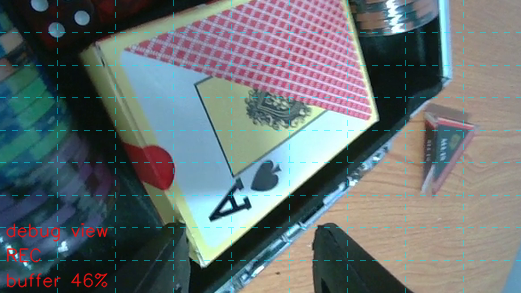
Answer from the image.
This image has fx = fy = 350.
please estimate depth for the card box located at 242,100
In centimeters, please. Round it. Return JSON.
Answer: {"answer_cm": 11}
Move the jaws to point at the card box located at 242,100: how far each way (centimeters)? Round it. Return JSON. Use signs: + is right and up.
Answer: {"right_cm": 0, "up_cm": 3}
